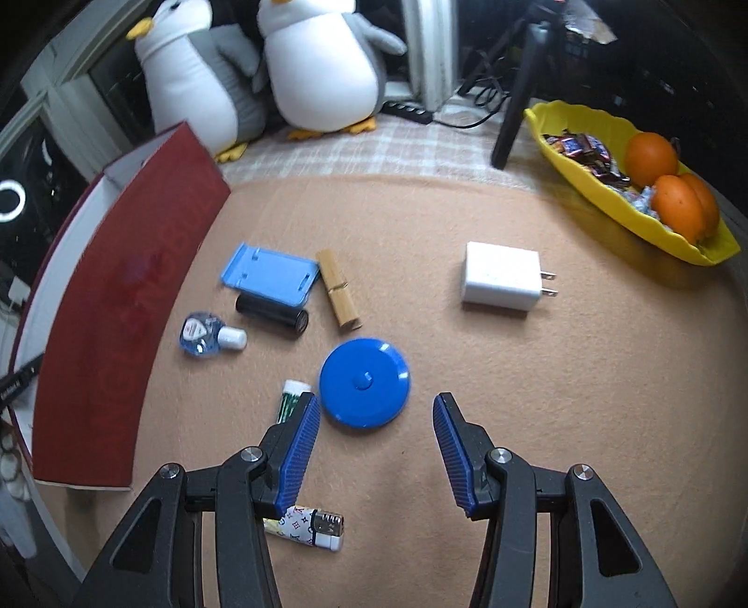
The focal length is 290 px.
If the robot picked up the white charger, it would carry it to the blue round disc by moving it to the left in the frame.
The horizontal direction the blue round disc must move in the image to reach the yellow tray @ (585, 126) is right.
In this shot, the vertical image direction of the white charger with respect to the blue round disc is up.
